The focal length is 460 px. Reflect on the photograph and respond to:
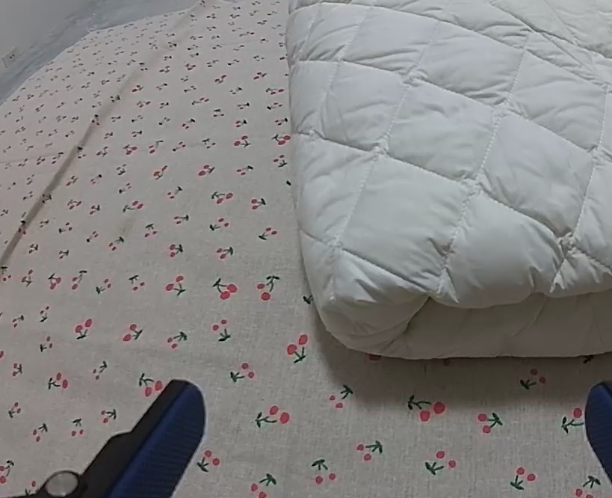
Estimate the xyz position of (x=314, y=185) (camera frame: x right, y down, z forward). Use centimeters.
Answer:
(0.4, -2.9, 21.4)

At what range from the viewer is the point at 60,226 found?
34.6 centimetres

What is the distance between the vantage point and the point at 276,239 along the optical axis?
11.31 inches

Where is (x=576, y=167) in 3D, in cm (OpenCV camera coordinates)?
(10.7, -3.4, 15.9)

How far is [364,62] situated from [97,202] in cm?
25.0

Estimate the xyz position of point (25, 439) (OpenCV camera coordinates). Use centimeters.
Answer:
(-17.8, 11.2, 22.6)

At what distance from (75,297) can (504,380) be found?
27.6 cm

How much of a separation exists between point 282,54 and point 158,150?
17.2 cm

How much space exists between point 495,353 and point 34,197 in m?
0.391

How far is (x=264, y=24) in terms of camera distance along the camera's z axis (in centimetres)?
52.6

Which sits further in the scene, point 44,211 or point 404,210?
point 44,211

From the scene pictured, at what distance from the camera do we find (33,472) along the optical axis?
0.211m

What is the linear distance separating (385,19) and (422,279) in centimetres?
15.0

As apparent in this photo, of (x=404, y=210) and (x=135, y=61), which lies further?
(x=135, y=61)

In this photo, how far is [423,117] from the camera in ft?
0.628

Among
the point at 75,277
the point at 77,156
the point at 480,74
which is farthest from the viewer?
the point at 77,156

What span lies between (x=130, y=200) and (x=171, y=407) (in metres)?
0.285

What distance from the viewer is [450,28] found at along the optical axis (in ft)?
0.683

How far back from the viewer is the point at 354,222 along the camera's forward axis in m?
0.188

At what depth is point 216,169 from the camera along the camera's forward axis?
13.68 inches

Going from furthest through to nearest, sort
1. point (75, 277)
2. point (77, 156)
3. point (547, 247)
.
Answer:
point (77, 156)
point (75, 277)
point (547, 247)

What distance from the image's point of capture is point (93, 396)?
0.781ft

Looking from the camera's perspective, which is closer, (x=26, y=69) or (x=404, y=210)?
(x=404, y=210)
